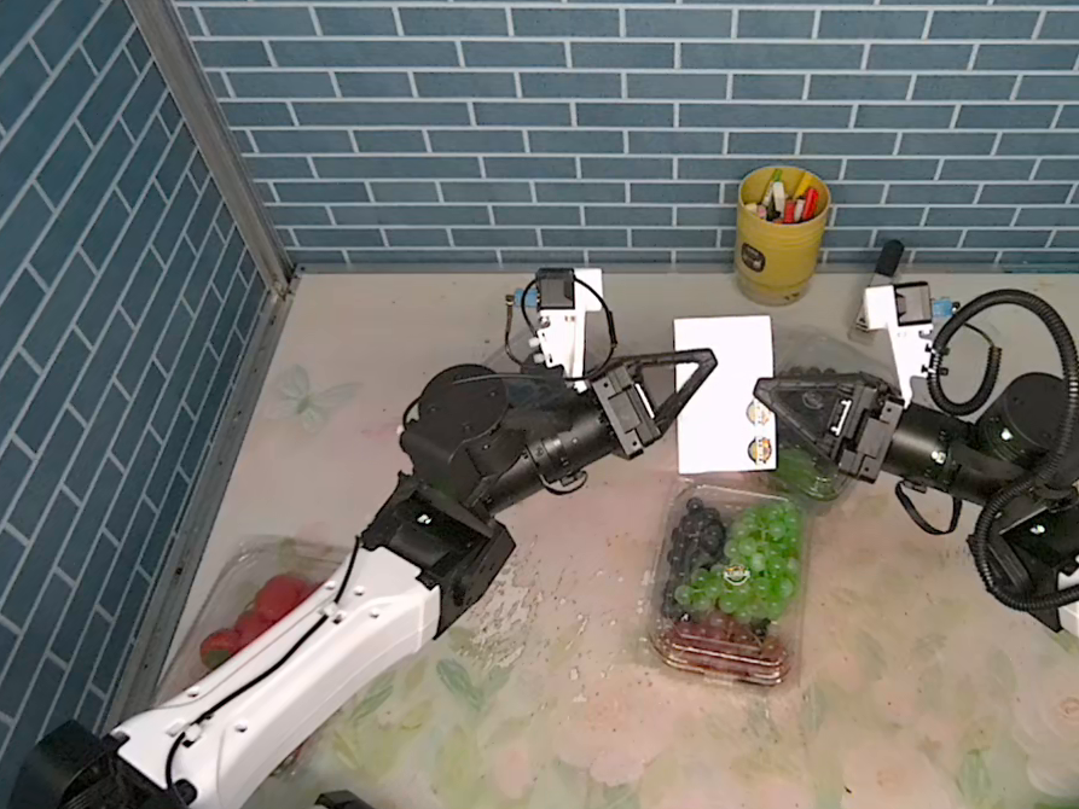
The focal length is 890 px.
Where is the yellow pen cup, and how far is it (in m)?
(781, 222), 1.094 m
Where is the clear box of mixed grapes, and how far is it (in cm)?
(732, 562), 87.2 cm
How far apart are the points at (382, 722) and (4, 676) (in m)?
0.314
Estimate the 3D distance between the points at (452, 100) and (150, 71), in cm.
32.4
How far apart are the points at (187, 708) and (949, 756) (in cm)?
67.0
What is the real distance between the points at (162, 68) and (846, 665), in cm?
98.0
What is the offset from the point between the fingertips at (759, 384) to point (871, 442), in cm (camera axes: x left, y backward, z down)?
-7.3, 5.7, 3.8
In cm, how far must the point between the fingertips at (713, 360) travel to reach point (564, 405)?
12.1
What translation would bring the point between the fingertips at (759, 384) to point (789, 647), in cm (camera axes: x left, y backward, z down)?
-4.8, -18.4, 26.4
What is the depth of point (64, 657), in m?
0.831
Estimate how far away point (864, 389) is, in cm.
65.2
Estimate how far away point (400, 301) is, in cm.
120.0
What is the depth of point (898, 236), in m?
1.228
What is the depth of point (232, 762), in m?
0.438
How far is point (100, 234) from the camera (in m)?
0.883
